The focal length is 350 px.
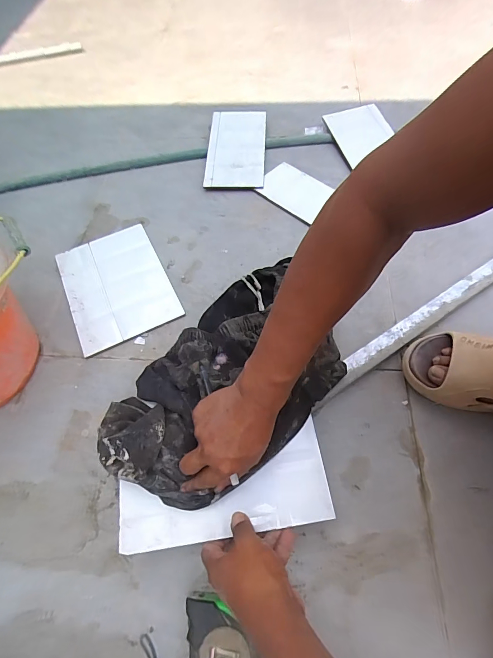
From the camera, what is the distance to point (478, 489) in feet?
1.485

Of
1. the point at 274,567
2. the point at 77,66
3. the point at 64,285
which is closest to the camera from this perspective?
the point at 274,567

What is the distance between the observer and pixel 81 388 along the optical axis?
548mm

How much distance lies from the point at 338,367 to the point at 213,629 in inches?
13.40

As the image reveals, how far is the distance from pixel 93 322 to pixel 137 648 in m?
0.447

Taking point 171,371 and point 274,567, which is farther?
point 171,371

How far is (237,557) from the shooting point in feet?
1.088

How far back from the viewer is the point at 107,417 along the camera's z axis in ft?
1.519

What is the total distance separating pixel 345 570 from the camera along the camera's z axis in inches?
16.47

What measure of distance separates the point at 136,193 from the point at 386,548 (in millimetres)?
749

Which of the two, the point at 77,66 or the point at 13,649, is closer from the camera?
the point at 13,649

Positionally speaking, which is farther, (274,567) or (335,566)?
(335,566)

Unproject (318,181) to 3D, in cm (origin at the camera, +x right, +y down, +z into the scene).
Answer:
(15.3, -31.5, 74.3)

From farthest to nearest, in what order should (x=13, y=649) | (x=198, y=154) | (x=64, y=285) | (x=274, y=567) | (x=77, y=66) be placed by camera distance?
(x=77, y=66), (x=198, y=154), (x=64, y=285), (x=13, y=649), (x=274, y=567)

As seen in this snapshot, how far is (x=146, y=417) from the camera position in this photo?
400 millimetres

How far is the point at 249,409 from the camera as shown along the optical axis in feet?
1.208

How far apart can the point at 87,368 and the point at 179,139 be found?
60.2 centimetres

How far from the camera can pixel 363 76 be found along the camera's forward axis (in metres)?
0.976

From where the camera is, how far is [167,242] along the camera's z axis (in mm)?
686

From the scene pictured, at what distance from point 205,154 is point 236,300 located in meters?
0.438

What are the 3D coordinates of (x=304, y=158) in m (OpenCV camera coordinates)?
(0.130, -0.384, 0.783)

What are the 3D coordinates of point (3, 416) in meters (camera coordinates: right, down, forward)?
(-0.371, 0.133, 0.530)

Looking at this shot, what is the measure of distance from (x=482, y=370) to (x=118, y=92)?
3.476 feet
